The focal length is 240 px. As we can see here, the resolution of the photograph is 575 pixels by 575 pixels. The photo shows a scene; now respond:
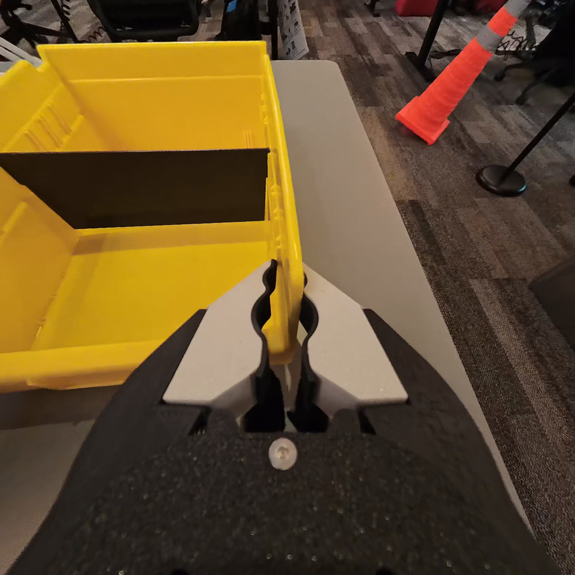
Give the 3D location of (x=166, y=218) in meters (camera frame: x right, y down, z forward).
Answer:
(-0.114, -0.065, 0.228)

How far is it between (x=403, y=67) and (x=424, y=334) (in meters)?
2.92

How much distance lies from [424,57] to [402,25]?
121.5cm

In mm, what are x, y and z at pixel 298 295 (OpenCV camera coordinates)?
(5, 3, 107)

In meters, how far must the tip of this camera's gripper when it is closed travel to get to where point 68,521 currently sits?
0.13

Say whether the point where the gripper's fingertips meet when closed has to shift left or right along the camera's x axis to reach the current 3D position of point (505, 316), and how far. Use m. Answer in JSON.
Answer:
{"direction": "right", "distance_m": 0.838}

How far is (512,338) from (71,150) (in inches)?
49.60

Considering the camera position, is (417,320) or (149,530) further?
(417,320)

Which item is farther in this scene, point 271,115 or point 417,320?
point 417,320

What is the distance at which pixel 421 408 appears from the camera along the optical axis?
0.202 feet

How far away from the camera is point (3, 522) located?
134mm

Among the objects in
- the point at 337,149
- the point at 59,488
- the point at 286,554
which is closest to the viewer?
the point at 286,554

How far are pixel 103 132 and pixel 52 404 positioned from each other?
27.5 centimetres

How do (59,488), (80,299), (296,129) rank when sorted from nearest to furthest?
(59,488)
(80,299)
(296,129)

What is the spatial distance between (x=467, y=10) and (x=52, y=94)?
496.2 centimetres

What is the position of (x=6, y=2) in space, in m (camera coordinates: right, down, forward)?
(-2.094, -2.121, 1.795)

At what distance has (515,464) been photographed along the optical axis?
2.275 feet

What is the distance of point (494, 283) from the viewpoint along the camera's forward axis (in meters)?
1.00

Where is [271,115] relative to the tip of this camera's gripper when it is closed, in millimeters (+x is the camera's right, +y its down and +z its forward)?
(-11, -108, 21)

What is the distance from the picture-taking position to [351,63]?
7.092ft

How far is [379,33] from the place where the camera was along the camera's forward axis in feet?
8.40

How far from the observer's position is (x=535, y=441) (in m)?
0.72

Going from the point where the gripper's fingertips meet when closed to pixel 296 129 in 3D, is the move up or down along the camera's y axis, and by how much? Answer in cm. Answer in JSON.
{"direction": "up", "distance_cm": 21.4}

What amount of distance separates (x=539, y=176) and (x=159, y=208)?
6.579 ft

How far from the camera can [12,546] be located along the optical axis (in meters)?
0.13

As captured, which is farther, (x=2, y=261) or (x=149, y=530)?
(x=2, y=261)

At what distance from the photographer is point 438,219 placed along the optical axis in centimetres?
118.8
